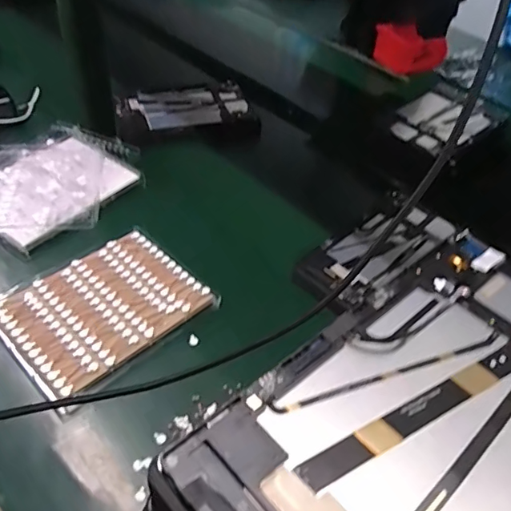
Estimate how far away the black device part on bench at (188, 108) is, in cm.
88.7
